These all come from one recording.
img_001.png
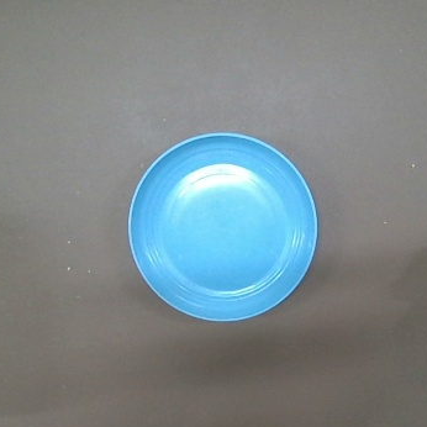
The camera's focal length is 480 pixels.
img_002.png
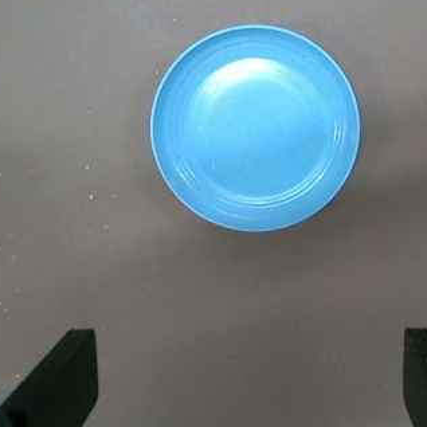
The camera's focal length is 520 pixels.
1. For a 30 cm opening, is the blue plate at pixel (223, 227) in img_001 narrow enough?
yes
